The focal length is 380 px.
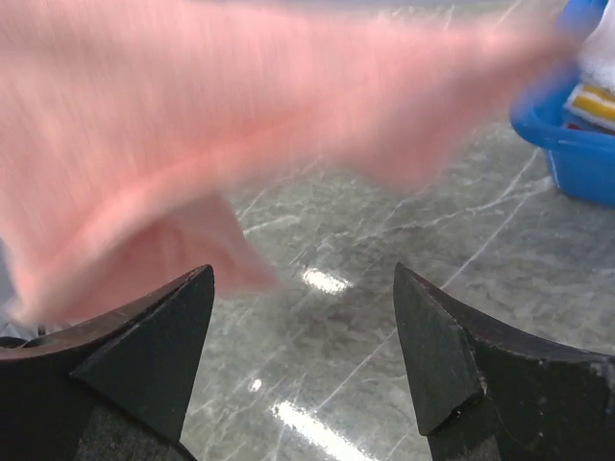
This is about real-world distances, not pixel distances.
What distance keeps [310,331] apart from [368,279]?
0.090 metres

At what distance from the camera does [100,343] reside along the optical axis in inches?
2.96

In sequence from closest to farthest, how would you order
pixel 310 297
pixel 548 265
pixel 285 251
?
pixel 548 265, pixel 310 297, pixel 285 251

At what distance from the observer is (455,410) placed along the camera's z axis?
0.082 meters

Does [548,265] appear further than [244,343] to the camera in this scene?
No

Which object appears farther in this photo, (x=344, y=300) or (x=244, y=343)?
(x=244, y=343)

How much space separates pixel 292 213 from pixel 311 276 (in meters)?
0.102

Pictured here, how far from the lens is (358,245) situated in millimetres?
452

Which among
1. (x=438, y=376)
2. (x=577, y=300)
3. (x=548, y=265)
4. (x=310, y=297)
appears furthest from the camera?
(x=310, y=297)

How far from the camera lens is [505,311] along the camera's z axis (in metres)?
0.349

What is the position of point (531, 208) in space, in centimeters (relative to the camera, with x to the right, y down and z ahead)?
(21.9, -2.0, 37.8)

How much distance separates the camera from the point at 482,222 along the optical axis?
1.297ft

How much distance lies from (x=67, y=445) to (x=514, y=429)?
7.8cm

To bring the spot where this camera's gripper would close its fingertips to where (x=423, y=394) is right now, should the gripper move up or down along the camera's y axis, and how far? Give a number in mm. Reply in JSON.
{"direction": "down", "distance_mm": 29}

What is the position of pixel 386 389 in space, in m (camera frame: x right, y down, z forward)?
(0.070, 0.157, 0.368)

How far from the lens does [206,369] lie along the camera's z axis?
47.6 centimetres

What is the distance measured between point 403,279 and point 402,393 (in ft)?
0.890

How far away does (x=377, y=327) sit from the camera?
39.9cm

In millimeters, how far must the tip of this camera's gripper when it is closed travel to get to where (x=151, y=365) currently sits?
68

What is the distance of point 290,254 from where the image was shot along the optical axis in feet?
1.614

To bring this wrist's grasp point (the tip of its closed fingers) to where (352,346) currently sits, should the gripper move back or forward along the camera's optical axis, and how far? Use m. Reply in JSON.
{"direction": "forward", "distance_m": 0.253}

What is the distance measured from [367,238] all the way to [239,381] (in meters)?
0.228

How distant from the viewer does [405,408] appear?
35.3cm

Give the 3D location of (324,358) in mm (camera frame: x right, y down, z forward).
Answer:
(10, 142, 410)

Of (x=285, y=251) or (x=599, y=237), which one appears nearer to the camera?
(x=599, y=237)

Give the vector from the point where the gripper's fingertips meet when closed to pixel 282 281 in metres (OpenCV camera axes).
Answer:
(-0.037, 0.049, 0.331)

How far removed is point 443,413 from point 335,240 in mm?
381
